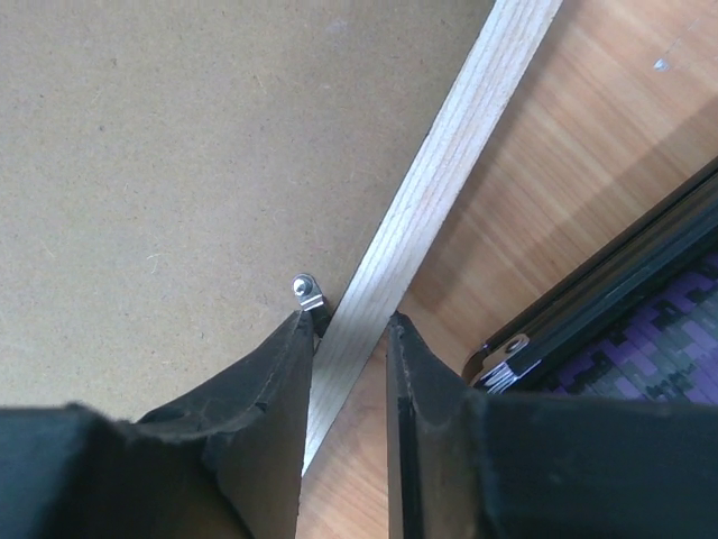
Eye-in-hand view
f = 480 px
Hey, which is nearer the camera, the spot at pixel (228, 363) or the spot at pixel (542, 335)?
[A] the spot at pixel (228, 363)
[B] the spot at pixel (542, 335)
=> [B] the spot at pixel (542, 335)
i need the depth for the spot at pixel (522, 272)
[A] 4.0 cm
[B] 15.1 cm
[C] 7.8 cm
=> [B] 15.1 cm
depth of the spot at pixel (93, 284)
[A] 16.3 cm
[B] 33.6 cm
[C] 11.4 cm
[D] 23.4 cm
=> [A] 16.3 cm
Give the 3D distance separating the spot at pixel (318, 248) and the spot at pixel (542, 335).
[A] 20.3 cm
[B] 34.4 cm
[C] 12.0 cm
[D] 7.1 cm
=> [D] 7.1 cm
Where along the depth axis is the spot at pixel (17, 147), counting from the camera?
[A] 15.4 cm
[B] 29.1 cm
=> [A] 15.4 cm
Give the depth of the spot at pixel (128, 26) relative to the camera.
[A] 14.3 cm
[B] 28.7 cm
=> [A] 14.3 cm
Less than 25 cm between the lens and the spot at pixel (318, 248)?
[A] Yes
[B] No
=> [A] Yes
What distance is there between the spot at pixel (128, 26) and the spot at pixel (17, 147)?
[A] 5.4 cm
[B] 1.3 cm
[C] 2.7 cm
[D] 0.6 cm
=> [A] 5.4 cm
